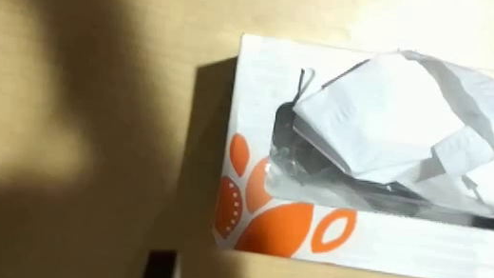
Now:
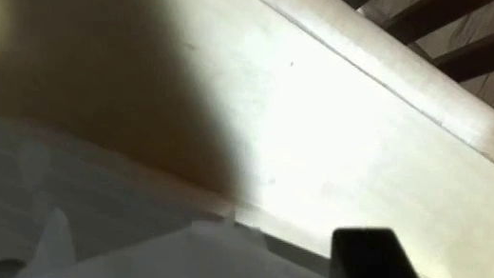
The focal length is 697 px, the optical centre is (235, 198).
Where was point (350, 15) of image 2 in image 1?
out of view
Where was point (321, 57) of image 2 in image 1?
out of view
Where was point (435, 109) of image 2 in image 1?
out of view
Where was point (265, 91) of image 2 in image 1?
out of view
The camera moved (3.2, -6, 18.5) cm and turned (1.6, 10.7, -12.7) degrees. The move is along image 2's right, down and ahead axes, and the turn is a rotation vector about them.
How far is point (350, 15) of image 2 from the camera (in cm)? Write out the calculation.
In image 1: out of view, so can't triangulate
Depth by eye ≈ 33.3 cm
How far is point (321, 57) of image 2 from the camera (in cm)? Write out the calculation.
In image 1: out of view, so can't triangulate
Depth by eye ≈ 33.1 cm
